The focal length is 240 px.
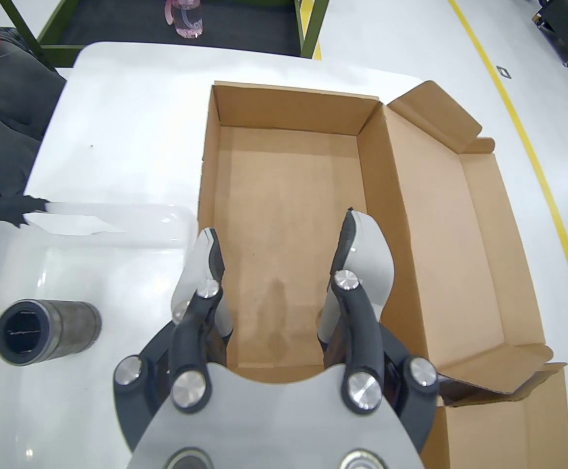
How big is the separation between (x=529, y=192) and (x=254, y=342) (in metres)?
1.742

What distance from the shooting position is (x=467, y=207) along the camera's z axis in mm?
343

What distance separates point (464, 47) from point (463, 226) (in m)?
2.133

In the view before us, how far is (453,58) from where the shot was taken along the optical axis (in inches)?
57.38

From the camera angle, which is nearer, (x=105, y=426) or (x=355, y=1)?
(x=105, y=426)

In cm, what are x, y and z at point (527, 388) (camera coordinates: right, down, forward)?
(22.0, 14.0, 18.7)

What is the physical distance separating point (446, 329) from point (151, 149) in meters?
0.412

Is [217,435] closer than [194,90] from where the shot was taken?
Yes

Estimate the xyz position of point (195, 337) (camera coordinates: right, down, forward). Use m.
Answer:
(-0.027, 0.032, 0.072)

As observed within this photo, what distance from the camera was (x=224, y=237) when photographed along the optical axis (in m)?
0.282

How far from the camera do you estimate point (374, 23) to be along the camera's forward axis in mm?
1431

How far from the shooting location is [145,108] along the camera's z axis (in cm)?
32.3

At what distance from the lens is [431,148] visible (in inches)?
12.77

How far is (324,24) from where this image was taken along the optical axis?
4.421ft

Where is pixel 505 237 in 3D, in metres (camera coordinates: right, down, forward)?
(0.343, 0.005, 0.337)

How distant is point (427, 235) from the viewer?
0.255m

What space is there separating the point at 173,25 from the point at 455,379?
3.187 feet

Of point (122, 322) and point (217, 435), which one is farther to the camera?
point (122, 322)

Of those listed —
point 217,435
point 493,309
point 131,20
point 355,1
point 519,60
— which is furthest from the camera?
point 519,60

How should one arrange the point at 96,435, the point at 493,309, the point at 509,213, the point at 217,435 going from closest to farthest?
1. the point at 217,435
2. the point at 96,435
3. the point at 493,309
4. the point at 509,213

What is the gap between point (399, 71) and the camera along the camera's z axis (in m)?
1.311

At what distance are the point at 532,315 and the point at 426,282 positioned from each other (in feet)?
0.761

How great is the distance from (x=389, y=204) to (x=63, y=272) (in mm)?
380
